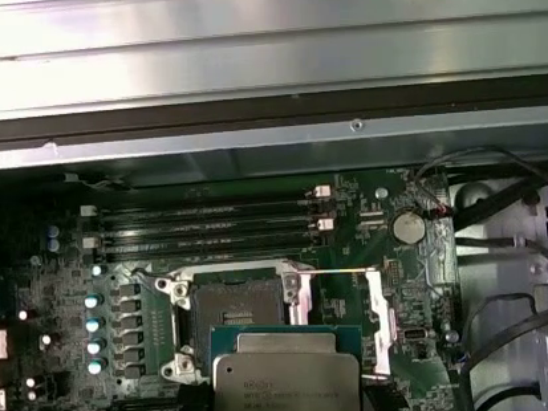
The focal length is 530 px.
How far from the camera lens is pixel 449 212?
1.105 feet

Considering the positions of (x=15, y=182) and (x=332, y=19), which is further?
(x=332, y=19)

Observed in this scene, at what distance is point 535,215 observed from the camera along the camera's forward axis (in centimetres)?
35.9

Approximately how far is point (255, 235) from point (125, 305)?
0.306 feet

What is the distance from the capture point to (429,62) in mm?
374

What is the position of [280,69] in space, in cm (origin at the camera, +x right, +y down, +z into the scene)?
(0.4, -9.7, 37.4)

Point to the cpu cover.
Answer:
(377, 329)

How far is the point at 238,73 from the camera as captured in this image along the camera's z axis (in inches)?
14.72

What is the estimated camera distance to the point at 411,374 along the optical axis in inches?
13.15

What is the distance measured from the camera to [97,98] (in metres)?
0.370

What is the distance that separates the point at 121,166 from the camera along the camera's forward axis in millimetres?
292

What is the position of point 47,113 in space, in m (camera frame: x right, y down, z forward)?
(-0.162, -0.066, 0.368)

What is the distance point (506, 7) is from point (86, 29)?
30.2 cm

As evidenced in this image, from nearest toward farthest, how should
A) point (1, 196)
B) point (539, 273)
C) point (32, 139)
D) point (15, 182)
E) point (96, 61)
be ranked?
point (32, 139) → point (15, 182) → point (1, 196) → point (539, 273) → point (96, 61)

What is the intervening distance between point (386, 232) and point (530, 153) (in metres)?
0.102

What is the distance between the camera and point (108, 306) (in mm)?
334

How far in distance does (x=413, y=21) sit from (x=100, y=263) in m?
0.274

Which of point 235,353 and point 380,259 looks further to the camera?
point 380,259
